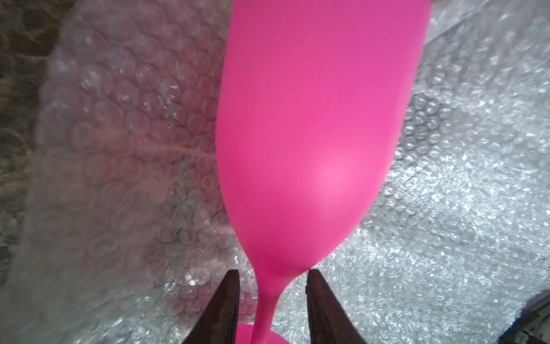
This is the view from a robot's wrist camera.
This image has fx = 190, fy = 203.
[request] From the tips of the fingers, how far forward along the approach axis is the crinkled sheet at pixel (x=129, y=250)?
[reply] 0.014 m.
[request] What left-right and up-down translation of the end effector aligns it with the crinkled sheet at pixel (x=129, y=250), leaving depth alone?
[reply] Left 0.079 m and up 0.004 m.
